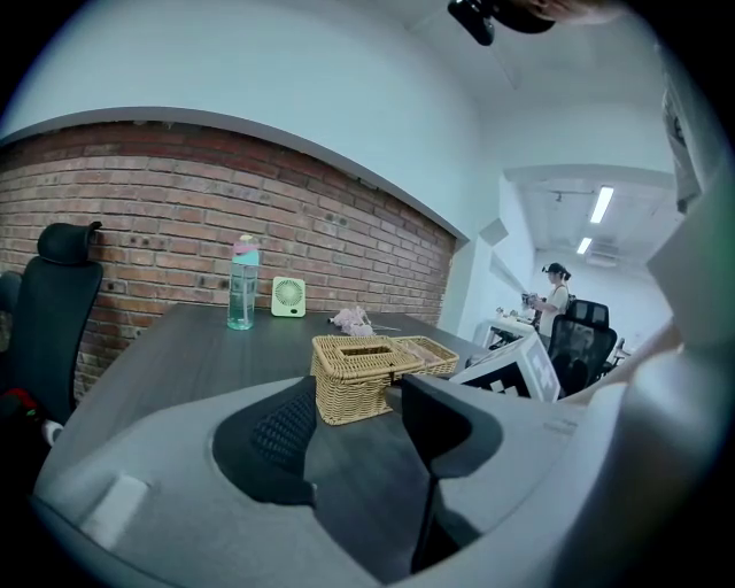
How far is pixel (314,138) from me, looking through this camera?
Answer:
51 centimeters
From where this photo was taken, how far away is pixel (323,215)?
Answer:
74 centimeters
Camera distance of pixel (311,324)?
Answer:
63 centimeters
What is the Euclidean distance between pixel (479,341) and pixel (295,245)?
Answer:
233 centimeters
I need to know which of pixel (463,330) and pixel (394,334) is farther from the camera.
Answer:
pixel (463,330)
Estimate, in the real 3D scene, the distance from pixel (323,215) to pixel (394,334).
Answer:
61 centimeters
